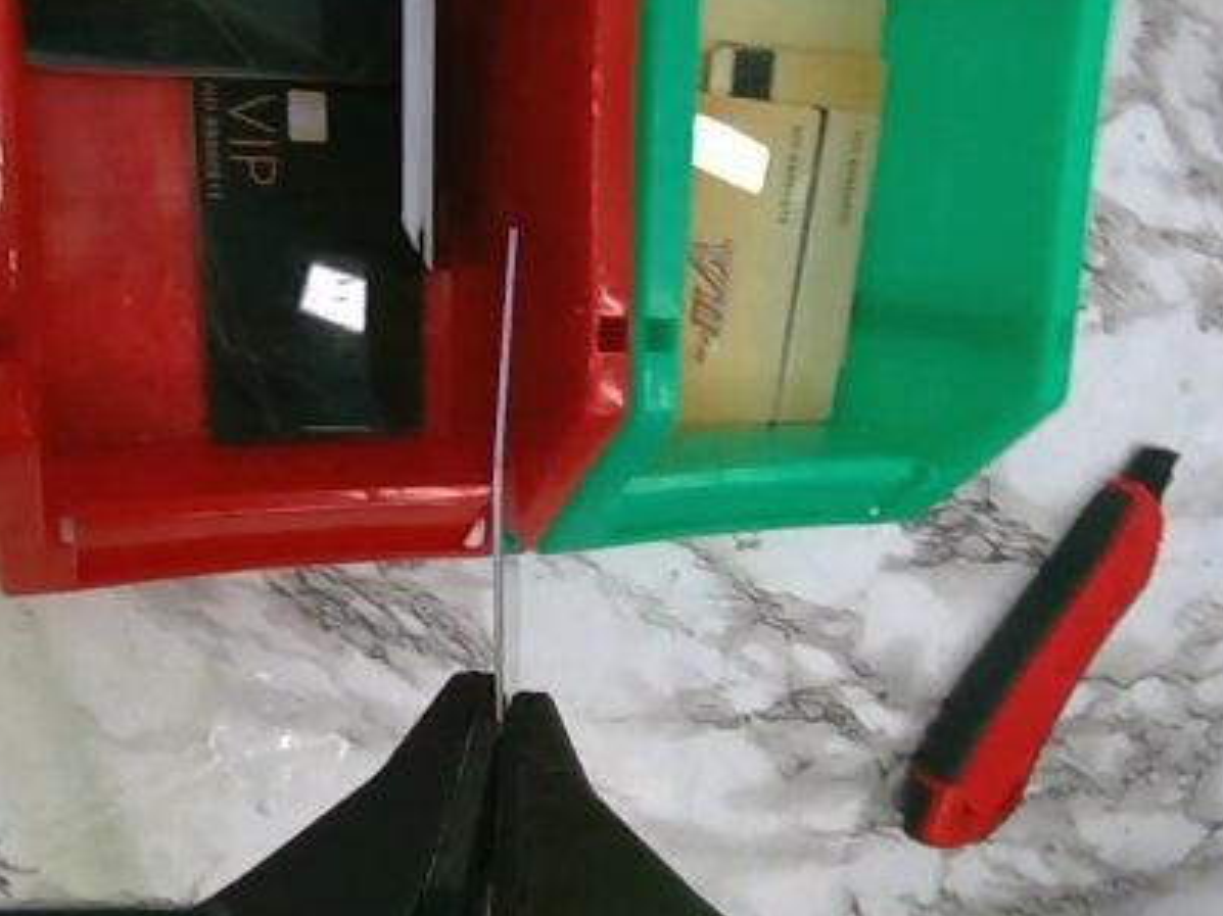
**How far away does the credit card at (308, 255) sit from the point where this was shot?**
11.0in

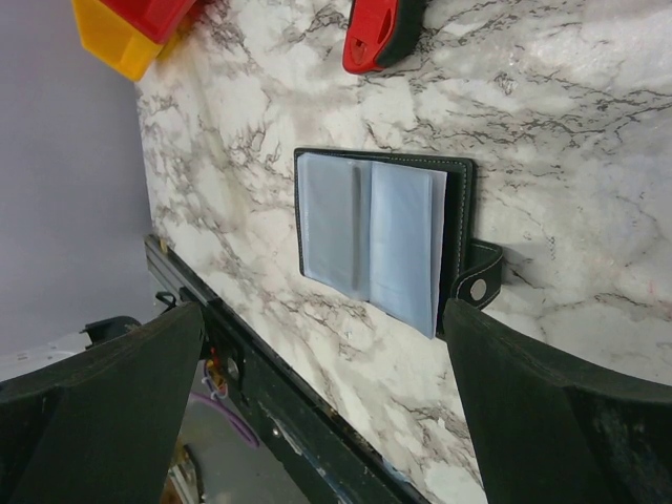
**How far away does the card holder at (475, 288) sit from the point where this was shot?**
7.2in

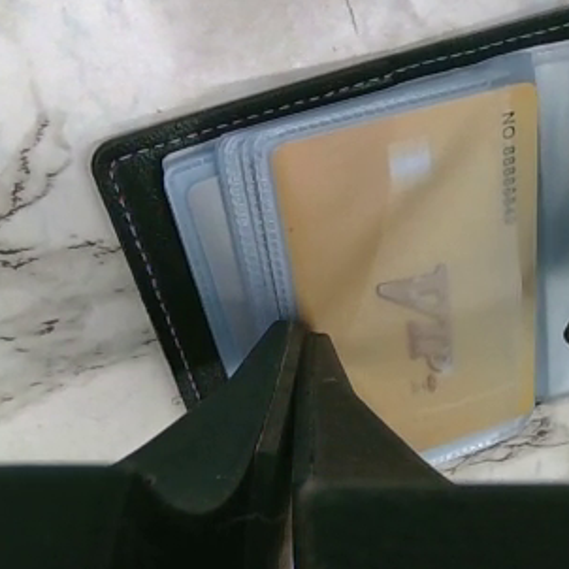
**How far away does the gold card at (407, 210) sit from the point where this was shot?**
5.7in

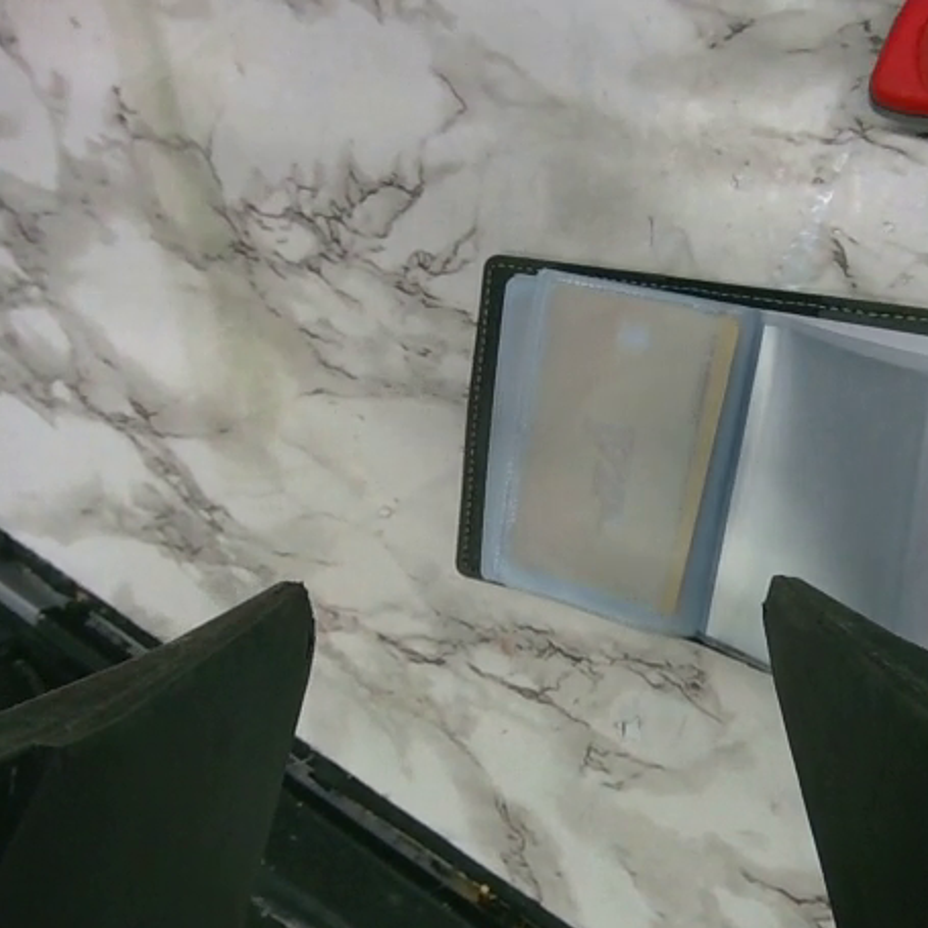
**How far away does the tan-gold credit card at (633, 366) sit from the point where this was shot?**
8.7in

